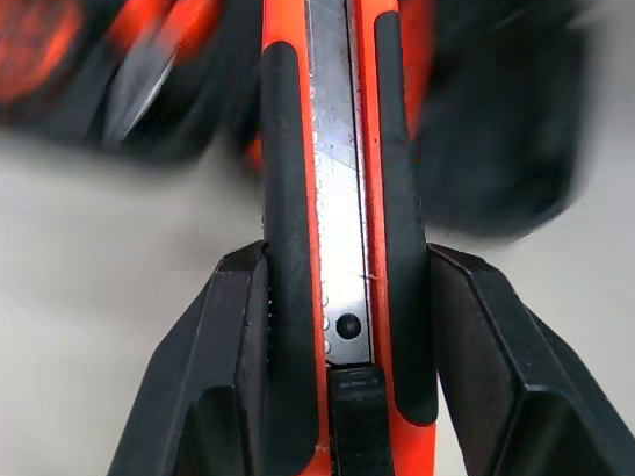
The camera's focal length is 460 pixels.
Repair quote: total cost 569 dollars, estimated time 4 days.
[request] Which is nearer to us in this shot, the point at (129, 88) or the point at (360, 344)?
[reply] It looks like the point at (360, 344) is nearer.
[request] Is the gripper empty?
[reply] No, it's holding something.
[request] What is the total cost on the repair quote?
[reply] 569 dollars
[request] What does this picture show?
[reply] A gripper holds an orange and black handled tool with a metal strip over a light surface, with blurry orange and black items behind it.
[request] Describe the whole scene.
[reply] Two black gripper fingers hold a long orange and black tool handle with a strip of metal running along its middle. Behind it, more orange and black items lie out of focus on a pale surface. One of the blurry items at the upper left has a silvery, pointed part.
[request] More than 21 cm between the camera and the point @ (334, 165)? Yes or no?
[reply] no
